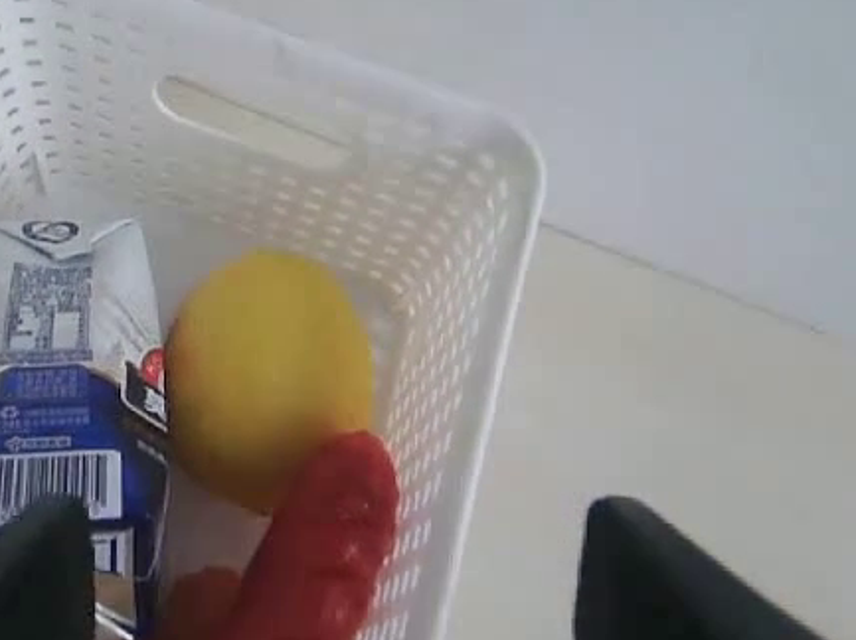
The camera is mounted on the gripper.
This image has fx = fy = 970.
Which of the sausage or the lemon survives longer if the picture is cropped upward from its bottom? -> the lemon
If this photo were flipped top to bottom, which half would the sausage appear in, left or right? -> left
